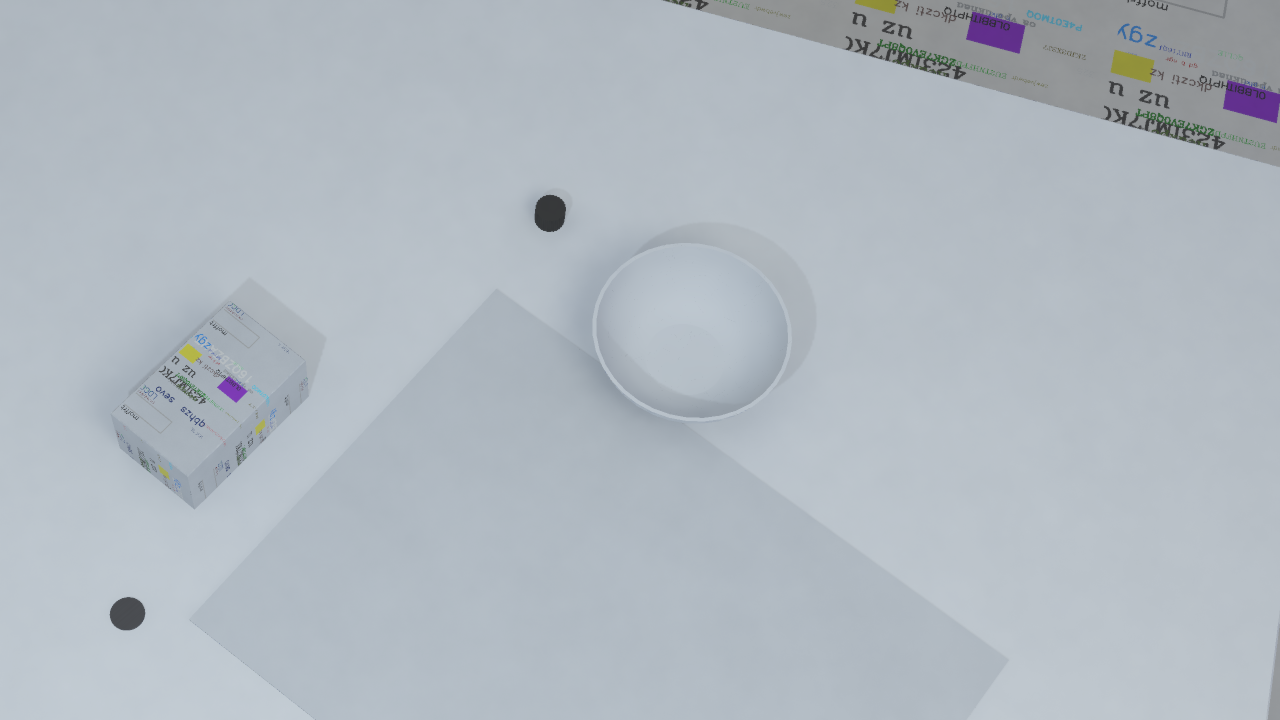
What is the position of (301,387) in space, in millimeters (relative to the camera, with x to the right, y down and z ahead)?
(-259, 21, 1683)

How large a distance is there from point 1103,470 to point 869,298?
0.233m

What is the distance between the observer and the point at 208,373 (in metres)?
1.641

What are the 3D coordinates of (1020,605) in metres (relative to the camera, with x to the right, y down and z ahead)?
(0.292, 0.189, 1.689)

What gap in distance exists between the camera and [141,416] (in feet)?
5.315

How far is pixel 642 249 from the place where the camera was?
179.8 cm

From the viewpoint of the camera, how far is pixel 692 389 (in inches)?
68.45

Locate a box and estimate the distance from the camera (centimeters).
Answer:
(211, 404), 163.0 centimeters

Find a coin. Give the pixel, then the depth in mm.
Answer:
[127, 613], 1615 mm

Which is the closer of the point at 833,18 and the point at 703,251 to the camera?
the point at 703,251

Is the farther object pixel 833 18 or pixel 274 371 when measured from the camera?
pixel 833 18

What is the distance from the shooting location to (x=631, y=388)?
171.7 centimetres

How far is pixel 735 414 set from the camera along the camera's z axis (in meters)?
1.676

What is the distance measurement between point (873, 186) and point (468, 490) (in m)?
0.440

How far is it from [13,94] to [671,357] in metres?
0.584

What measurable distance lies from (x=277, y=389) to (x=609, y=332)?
265 millimetres

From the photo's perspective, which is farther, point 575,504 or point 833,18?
point 833,18

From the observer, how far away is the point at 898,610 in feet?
5.498

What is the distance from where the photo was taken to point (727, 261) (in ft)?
5.722
